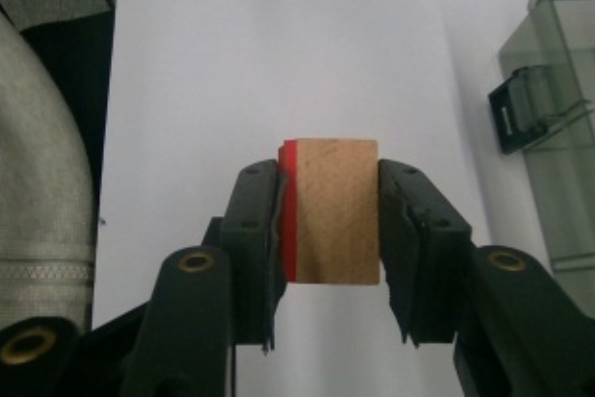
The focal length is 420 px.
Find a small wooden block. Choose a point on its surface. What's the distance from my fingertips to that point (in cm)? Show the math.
Where the fingertips would meet: at (326, 191), depth ≈ 11.2 cm
Small wooden block: at (329, 227), depth ≈ 9.2 cm
Forward = object depth − fingertip depth = 9.2 − 11.2 = -2.0 cm
Right of the fingertips ≈ -0.1 cm
Down from the fingertips ≈ 0.7 cm
Distance = √(forward² + right² + down²) = √((-2.0)² + (-0.1)² + 0.7²) = 2.1 cm
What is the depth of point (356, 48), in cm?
18.8
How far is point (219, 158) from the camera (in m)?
0.172
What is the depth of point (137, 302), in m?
0.156
